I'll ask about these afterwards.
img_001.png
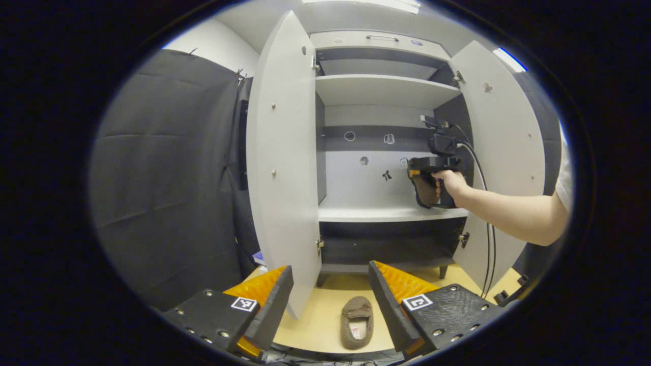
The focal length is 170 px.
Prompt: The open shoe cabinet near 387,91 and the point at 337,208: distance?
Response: 49.8 cm.

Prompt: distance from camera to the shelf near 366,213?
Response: 41.6 cm.

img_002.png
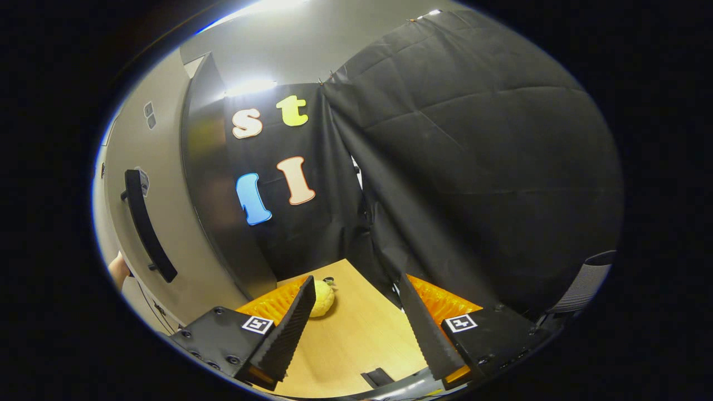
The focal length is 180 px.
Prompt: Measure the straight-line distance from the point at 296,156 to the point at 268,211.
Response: 40.9 cm.

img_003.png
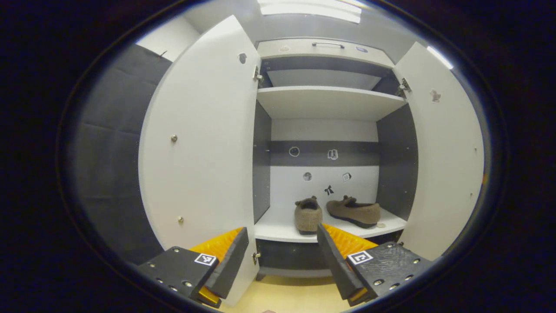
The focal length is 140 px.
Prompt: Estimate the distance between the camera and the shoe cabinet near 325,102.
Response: 42.8 cm.

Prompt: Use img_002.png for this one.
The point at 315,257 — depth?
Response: 104.5 cm.

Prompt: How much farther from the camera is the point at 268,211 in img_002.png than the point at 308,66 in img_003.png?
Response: 46.3 cm.

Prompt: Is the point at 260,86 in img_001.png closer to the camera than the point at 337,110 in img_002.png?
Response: Yes.

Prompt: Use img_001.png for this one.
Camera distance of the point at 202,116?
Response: 74.3 cm.

